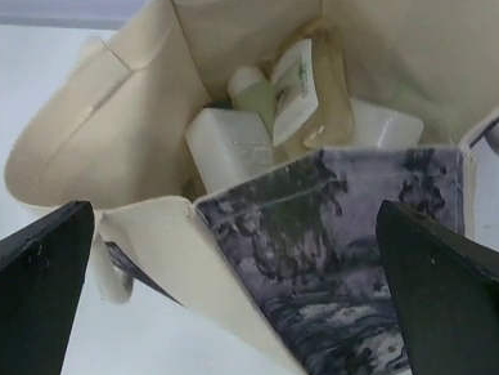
I need to move sideways to line up with the white tube @ (226, 151), and the move is 9 mm left.
Distance from the fingertips to the canvas bag @ (145, 129): 266 mm.
Distance from the fingertips to the labelled pouch @ (296, 89): 336 mm.
The side offset from the fingertips to the pale-green bottle @ (255, 98) works out to 19 mm right.
Measured along the approach axis, the fingertips are short of the white tube @ (226, 151) by 220 mm.
